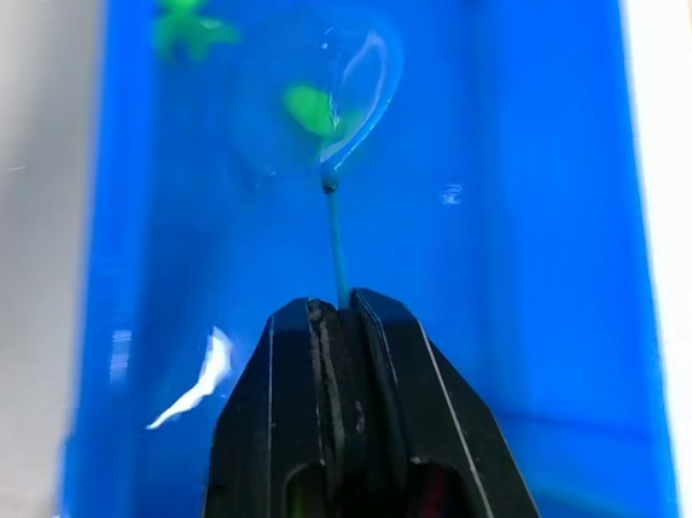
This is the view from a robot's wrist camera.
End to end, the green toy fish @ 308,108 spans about 2.3cm.
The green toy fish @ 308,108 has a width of 1.4cm.
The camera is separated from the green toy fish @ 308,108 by 15.8cm.
